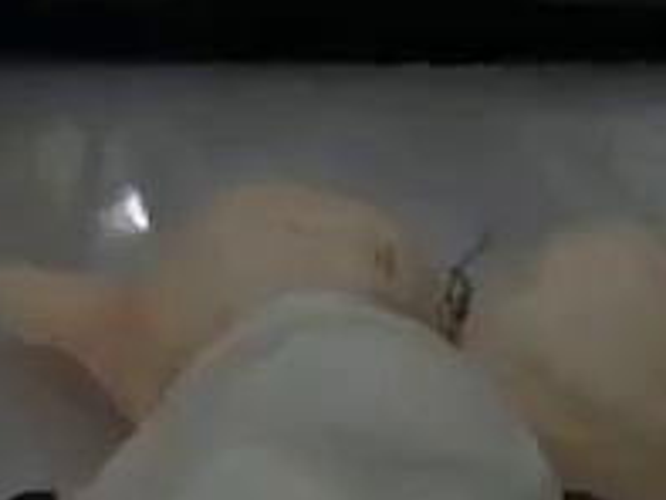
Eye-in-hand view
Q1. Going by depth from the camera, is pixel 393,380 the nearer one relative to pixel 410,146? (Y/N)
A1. Y

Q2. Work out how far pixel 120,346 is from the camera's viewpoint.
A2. The camera is separated from pixel 120,346 by 0.152 m.

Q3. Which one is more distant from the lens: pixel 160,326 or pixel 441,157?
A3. In terms of distance to the camera, between pixel 160,326 and pixel 441,157 the larger belongs to pixel 441,157.

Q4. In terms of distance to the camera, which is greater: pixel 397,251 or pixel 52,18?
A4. In this photo, of pixel 397,251 and pixel 52,18, the more distant one is pixel 52,18.

